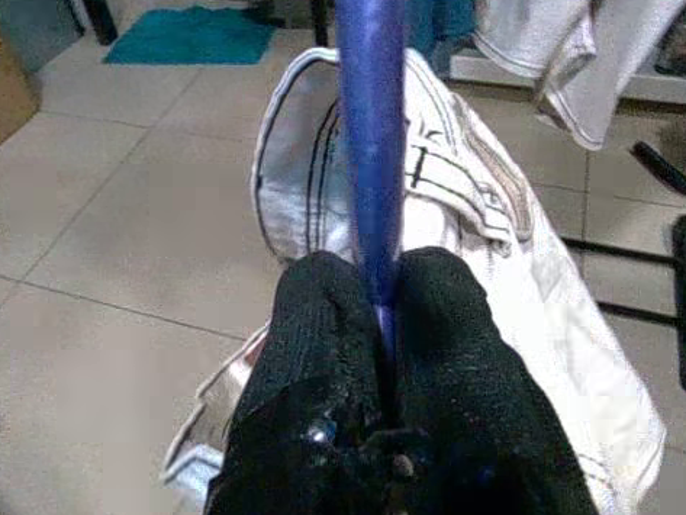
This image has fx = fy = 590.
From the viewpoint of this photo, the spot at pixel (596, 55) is twenty-six inches away.
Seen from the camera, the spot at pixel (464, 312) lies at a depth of three inches.
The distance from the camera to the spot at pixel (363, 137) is three inches.
